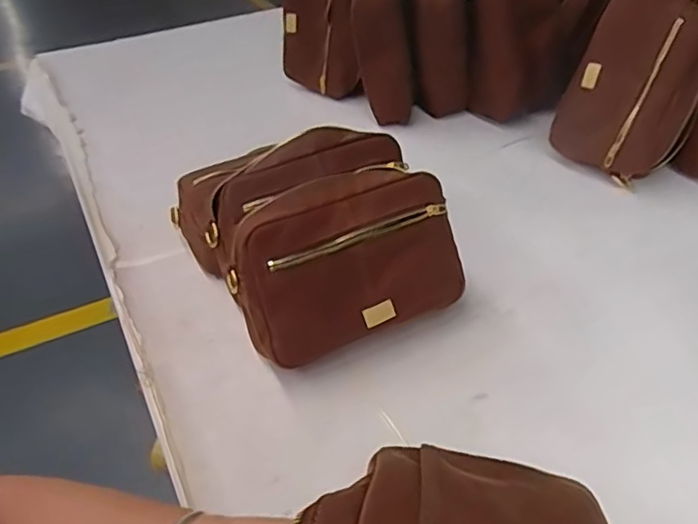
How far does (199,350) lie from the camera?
52.2 centimetres

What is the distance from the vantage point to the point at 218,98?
1.434 metres

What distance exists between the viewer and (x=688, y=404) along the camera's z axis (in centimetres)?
47.9

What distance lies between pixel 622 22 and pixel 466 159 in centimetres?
24.0

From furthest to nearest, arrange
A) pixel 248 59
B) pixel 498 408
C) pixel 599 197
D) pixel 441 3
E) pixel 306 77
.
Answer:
pixel 248 59, pixel 306 77, pixel 441 3, pixel 599 197, pixel 498 408

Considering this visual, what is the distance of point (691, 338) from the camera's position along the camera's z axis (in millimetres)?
525

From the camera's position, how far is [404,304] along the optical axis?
490 mm

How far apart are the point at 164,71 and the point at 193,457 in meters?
1.097

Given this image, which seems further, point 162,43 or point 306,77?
point 162,43

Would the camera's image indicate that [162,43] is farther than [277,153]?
Yes

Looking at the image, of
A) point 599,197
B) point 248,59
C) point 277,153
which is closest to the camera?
point 277,153

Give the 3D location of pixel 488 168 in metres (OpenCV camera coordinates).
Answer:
(0.181, -0.122, 0.776)

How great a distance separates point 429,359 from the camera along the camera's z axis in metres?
0.505

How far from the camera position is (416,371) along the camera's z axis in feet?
1.622

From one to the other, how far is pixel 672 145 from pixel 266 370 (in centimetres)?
52.4

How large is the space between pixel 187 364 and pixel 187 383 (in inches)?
0.76

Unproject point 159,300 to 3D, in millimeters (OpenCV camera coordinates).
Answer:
(-184, 37, 573)

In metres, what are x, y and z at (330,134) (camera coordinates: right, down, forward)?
(-0.017, -0.118, 0.551)

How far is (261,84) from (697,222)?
105.9 cm

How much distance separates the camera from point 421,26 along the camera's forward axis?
80.7cm

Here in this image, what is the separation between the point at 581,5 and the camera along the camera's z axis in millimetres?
863

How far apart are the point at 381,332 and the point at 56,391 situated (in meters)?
1.412
